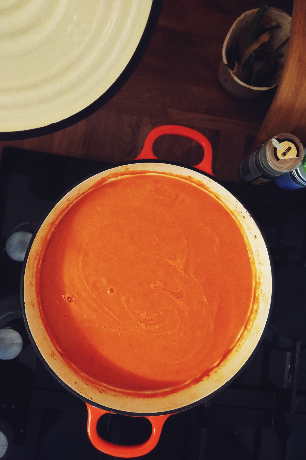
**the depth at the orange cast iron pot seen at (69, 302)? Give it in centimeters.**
Maybe 42.6 centimeters.

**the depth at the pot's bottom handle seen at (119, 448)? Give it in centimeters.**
Maybe 36.1 centimeters.

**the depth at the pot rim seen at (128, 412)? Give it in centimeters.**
Maybe 37.0 centimeters.

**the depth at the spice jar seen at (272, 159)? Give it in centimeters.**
Maybe 37.0 centimeters.

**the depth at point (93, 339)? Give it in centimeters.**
Maybe 42.5 centimeters.

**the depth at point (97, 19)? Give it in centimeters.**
Maybe 18.2 centimeters.

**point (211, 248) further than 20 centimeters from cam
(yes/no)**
yes

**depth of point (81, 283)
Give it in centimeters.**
Approximately 42.2 centimeters.

